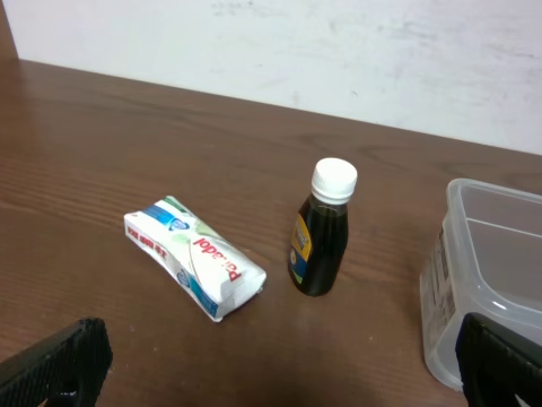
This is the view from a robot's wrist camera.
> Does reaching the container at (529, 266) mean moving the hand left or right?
To line up with the container at (529, 266), the gripper must shift right.
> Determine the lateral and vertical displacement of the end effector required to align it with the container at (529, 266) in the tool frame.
Aligning the claw with the container at (529, 266) in the gripper's frame takes 21.5 centimetres right and 10.9 centimetres down.
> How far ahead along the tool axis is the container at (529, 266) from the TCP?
In the gripper's forward direction, the gap from the tips to the container at (529, 266) measures 18.2 centimetres.
